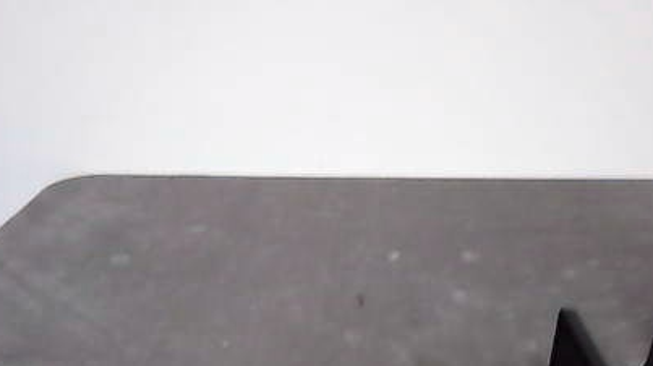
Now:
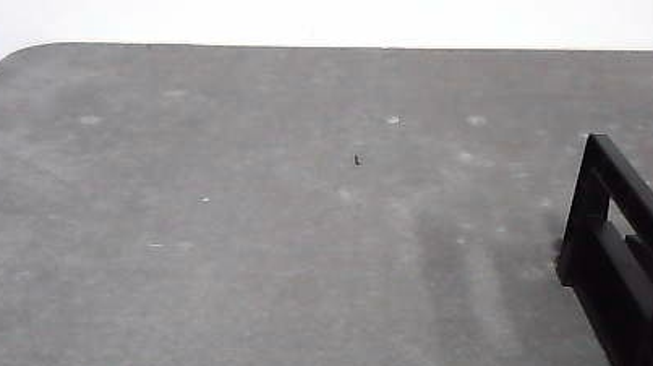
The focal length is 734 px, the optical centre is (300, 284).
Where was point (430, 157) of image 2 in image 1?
[427, 297]
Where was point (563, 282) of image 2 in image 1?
out of view
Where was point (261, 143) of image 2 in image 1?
[274, 282]
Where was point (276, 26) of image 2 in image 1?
[287, 159]
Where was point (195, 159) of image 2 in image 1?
[215, 300]
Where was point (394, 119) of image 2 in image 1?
[395, 255]
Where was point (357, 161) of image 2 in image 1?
[361, 301]
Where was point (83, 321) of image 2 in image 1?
out of view
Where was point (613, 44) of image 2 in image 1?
[596, 173]
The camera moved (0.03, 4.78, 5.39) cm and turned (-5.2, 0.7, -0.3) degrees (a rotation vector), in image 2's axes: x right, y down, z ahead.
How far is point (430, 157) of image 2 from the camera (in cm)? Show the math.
Same point in image 1: (427, 297)
Lens distortion: small
With the camera's turn undone = (427, 297) rotated by (5.2, -0.7, 0.3) degrees = (418, 231)
Shift in y = 231 − 157 = 74 px
Pixels from centre = 231 − 284 = -53 px
Depth = (focal length × move down − pixels from centre × move ahead) / shift = (734 × 4.78 − (-53) × 5.39) / 74 = (3508.52 − (-285.67)) / 74 = 3794.19 / 74 = 51.3 cm
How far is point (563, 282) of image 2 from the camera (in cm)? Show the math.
Same point in image 1: out of view, so can't triangulate
Depth ≈ 38.4 cm
